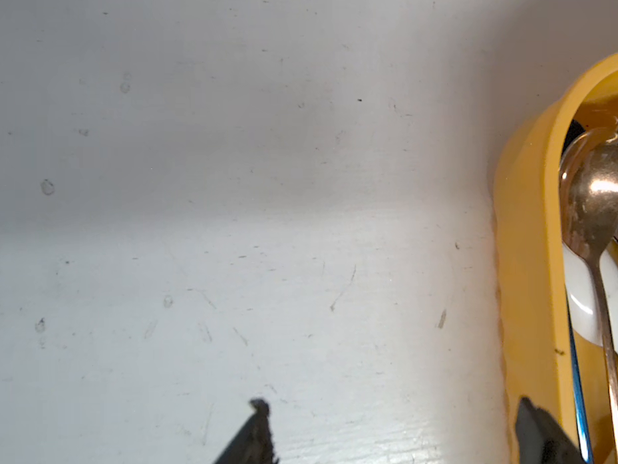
If I'm looking through this camera, how far away is the spot at <32, 192>?
Answer:
Approximately 7.5 inches.
is the spot at <336, 245> further away than 20 inches from cam
Answer:
No.
distance camera the spot at <80, 14>
Answer:
Approximately 7.5 inches.
Quick check: how far is the spot at <63, 12> from the spot at <80, 14>?
Answer:
Approximately 0.2 inches.
The spot at <279, 283> — depth?
Answer:
Approximately 7.8 inches.
